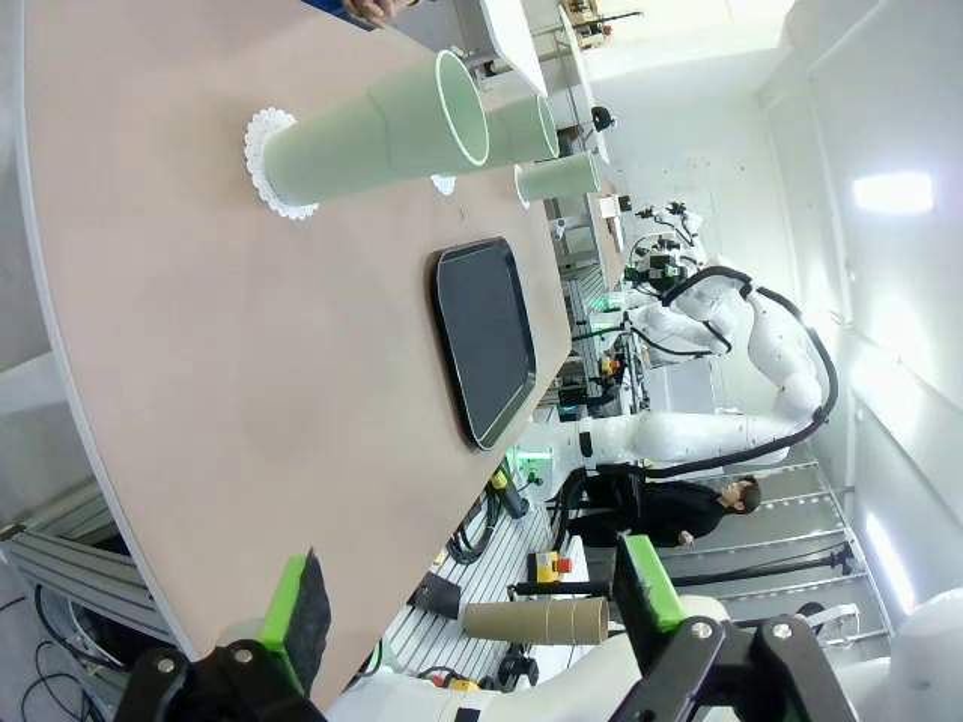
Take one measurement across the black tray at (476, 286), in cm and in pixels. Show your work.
Physical size: about 26.3 cm
Edge pixels: (466, 246), (506, 426)
Size in pixels = sqrt((506 - 466)^2 + (426 - 246)^2) = 184 px
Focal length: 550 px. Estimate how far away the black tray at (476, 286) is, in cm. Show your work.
Depth = focal length * physical size / size in pixels = 550 * 26.3 / 184 = 78.6 cm
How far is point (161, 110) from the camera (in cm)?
28.5
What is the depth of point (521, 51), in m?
1.392
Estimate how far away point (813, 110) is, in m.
3.508
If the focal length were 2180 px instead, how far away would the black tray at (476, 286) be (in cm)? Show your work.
Depth = focal length * physical size / size in pixels = 2180 * 26.3 / 184 = 311.6 cm
